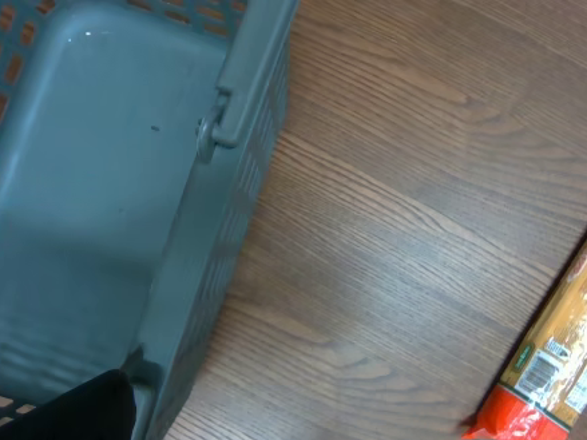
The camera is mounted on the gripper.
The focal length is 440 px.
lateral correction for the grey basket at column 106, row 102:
left
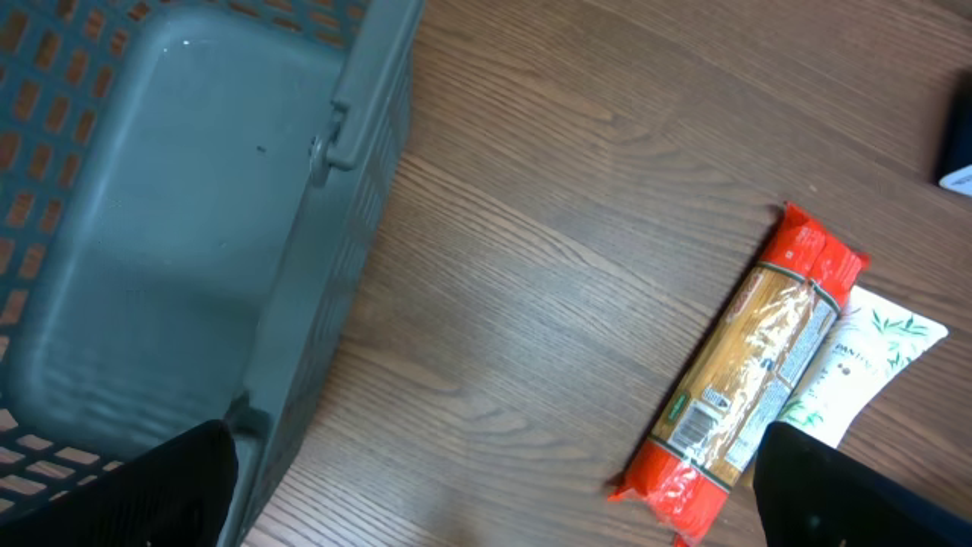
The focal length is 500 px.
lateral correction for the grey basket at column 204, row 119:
left
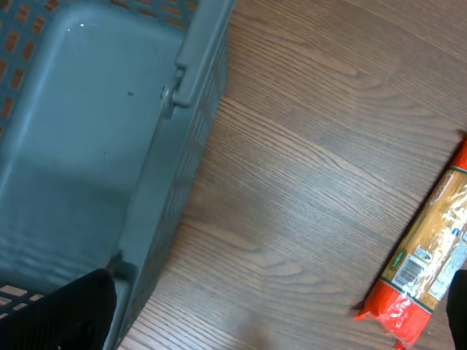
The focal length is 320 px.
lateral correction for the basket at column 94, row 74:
left
